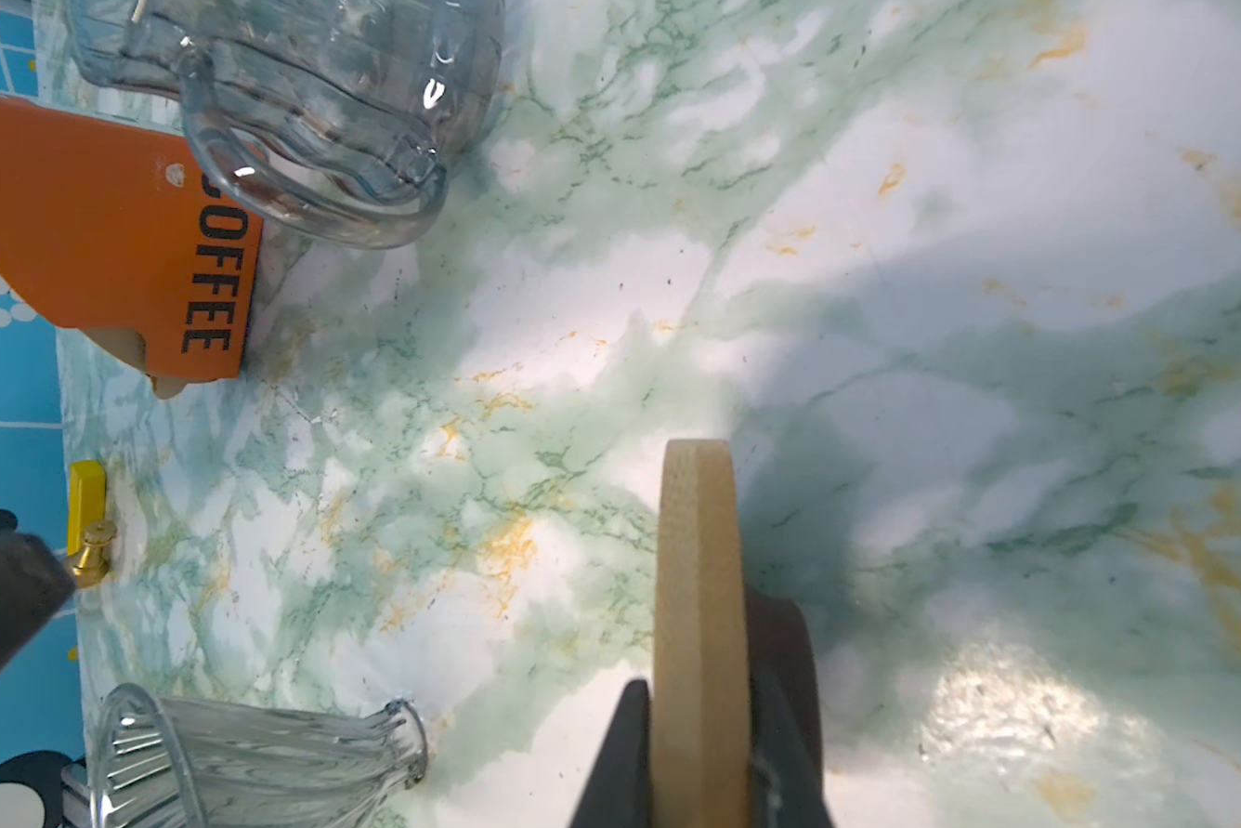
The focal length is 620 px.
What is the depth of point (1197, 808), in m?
0.112
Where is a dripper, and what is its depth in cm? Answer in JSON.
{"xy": [251, 798], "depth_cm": 18.4}
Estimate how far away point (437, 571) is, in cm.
24.1
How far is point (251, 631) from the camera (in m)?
0.341
